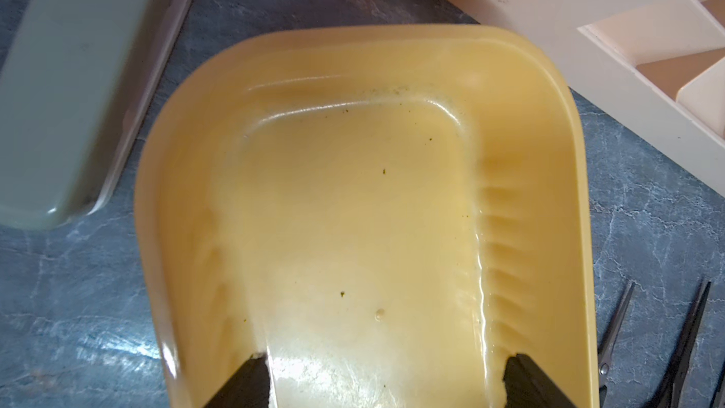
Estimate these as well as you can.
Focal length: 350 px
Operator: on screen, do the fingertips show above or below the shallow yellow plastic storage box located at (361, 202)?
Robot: below
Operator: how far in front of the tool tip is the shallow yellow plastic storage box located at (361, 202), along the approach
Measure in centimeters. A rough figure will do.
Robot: 9 centimeters
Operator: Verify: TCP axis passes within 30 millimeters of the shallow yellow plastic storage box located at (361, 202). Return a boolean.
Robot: true
